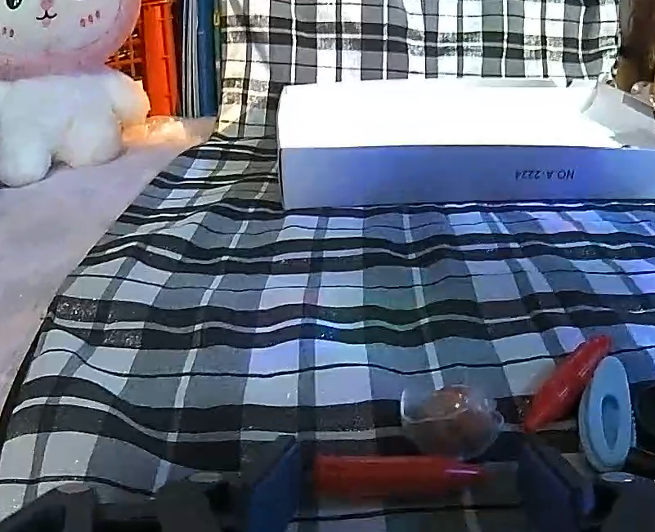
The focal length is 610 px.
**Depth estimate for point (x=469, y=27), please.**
Around 54.2 cm.

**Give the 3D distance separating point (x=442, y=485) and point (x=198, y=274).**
Around 16.5 cm.

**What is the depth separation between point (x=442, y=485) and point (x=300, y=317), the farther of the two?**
Around 8.7 cm.

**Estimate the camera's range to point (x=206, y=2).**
Around 57.0 cm.

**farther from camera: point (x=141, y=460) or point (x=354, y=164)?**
Point (x=354, y=164).

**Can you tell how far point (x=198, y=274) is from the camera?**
Around 28.1 cm.

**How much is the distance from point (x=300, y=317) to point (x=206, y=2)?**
Around 45.0 cm.

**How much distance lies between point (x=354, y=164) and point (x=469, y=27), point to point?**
Around 29.6 cm.

